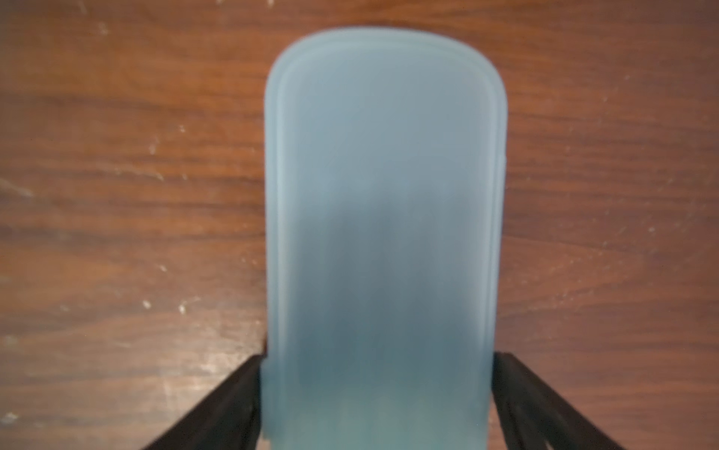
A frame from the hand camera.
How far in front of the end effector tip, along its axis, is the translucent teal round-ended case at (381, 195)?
1.5 cm
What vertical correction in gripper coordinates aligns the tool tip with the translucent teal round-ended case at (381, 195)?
up 5.9 cm
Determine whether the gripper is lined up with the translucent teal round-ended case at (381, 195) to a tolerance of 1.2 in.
no
